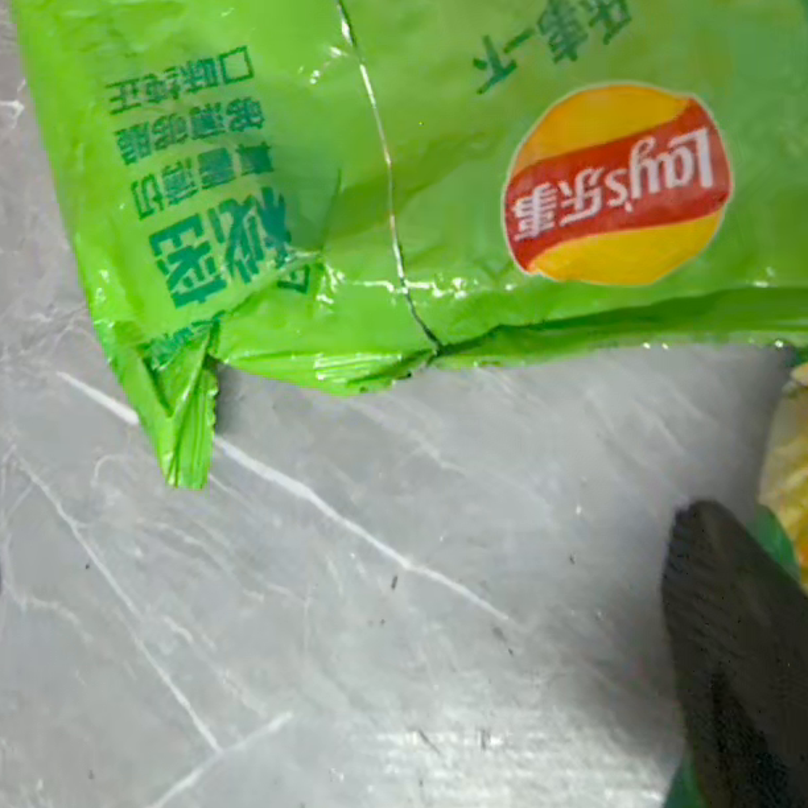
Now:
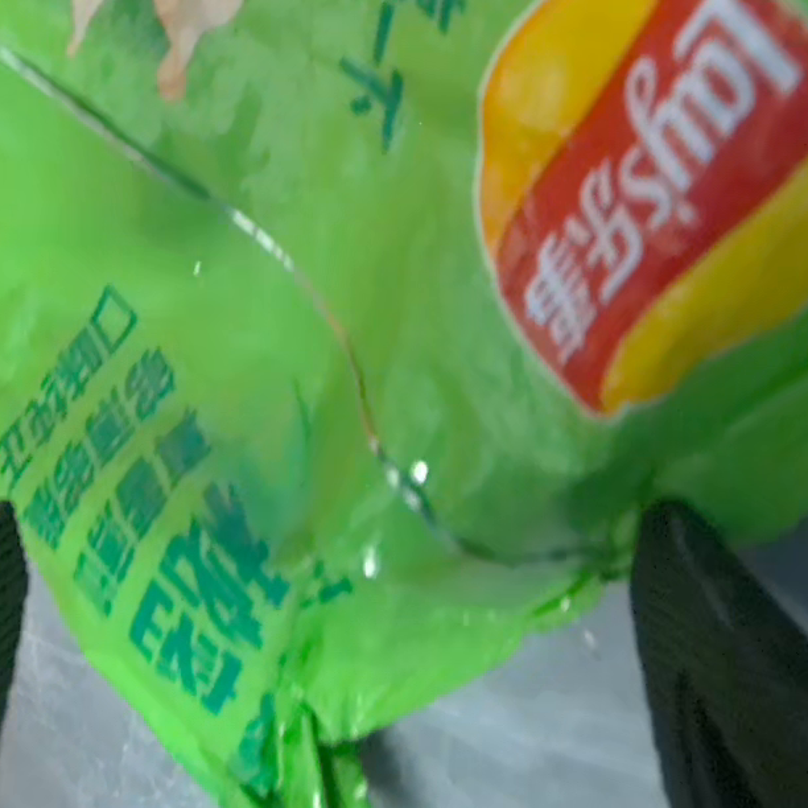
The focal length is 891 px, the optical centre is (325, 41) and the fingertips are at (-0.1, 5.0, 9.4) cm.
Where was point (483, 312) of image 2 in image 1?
[489, 196]
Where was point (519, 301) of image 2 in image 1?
[512, 202]
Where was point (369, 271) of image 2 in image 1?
[428, 141]
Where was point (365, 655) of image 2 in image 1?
[282, 329]
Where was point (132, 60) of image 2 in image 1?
out of view
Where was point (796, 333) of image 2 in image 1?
[624, 294]
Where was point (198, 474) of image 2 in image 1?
[261, 177]
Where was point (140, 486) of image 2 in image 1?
[218, 162]
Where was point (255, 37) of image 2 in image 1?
out of view
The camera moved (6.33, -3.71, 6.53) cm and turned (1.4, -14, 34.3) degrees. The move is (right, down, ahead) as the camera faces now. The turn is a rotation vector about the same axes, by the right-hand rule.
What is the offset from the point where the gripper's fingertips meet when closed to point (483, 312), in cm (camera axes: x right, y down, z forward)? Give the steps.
Same point in image 1: (489, 196)
Lens distortion: small
Corrected for the turn = (489, 196) rotated by (-1.4, 14, -34.3) degrees = (791, 34)
Shift in x = 791 − 483 = 308 px
Pixels from centre = 791 − 325 = 466 px
Depth = (focal length × move right − pixels from centre × move ahead) ÷ shift = (891 × 6.33 − 466 × 6.53) ÷ 308 = (5640.03 − 3042.98) ÷ 308 = 2597.05 ÷ 308 = 8.4 cm
Right of the camera ≈ 1.5 cm
Down from the camera ≈ 2.4 cm
Offset = (right, down, depth) − fingertips = (1.5, 2.4, 8.4) − (-0.1, 5.0, 9.4) = (1.6, -2.6, -1.0) cm
Would closing now pinch that exact spot? no
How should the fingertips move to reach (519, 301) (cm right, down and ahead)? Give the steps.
Same point in image 1: (512, 202)
Lens distortion: small
Corrected for the turn = (512, 202) rotated by (-1.4, 14, -34.3) degrees = (818, 25)
Shift in x = 818 − 519 = 299 px
Pixels from centre = 818 − 325 = 493 px
Depth = (focal length × move right − pixels from centre × move ahead) ÷ shift = (891 × 6.33 − 493 × 6.53) ÷ 299 = (5640.03 − 3219.29) ÷ 299 = 2420.74 ÷ 299 = 8.1 cm
Right of the camera ≈ 1.8 cm
Down from the camera ≈ 2.2 cm
Offset = (right, down, depth) − fingertips = (1.8, 2.2, 8.1) − (-0.1, 5.0, 9.4) = (1.9, -2.8, -1.3) cm
Would closing now pinch that exact spot? no
